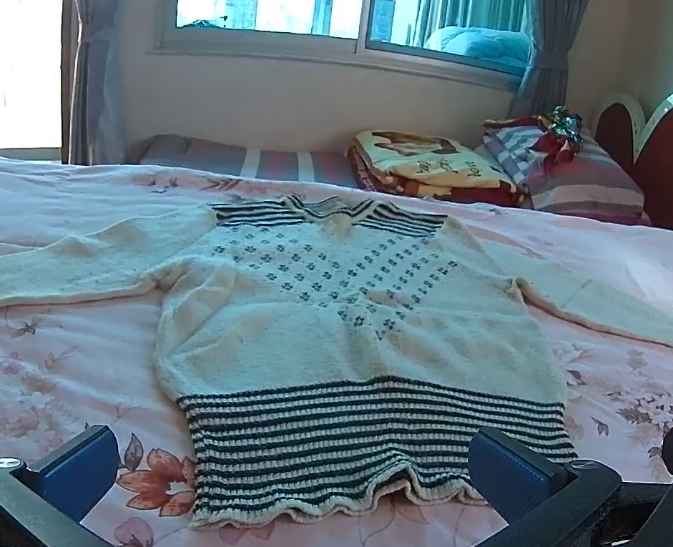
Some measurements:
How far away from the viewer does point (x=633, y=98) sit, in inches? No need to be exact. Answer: 77
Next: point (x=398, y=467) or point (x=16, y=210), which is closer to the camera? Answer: point (x=398, y=467)
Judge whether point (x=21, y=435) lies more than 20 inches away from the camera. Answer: No.
